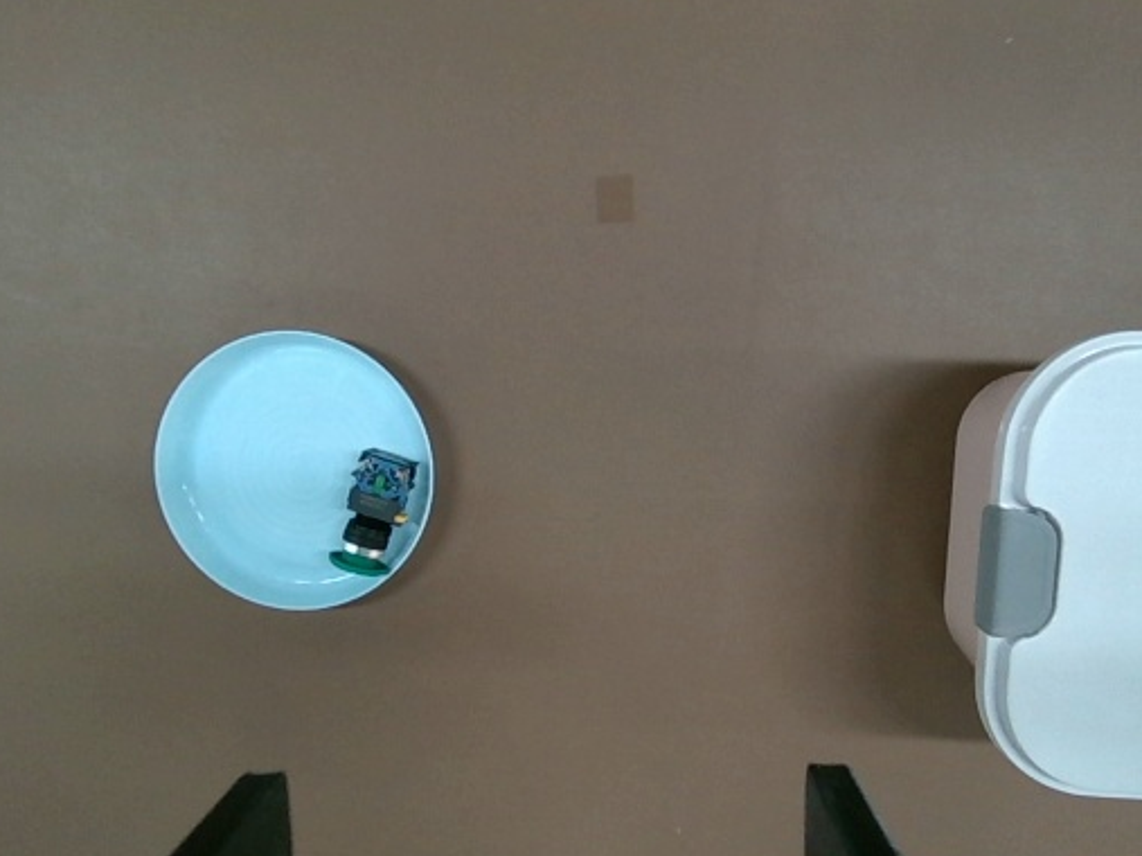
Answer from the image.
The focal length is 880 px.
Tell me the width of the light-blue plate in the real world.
Best guess: 18.4 cm.
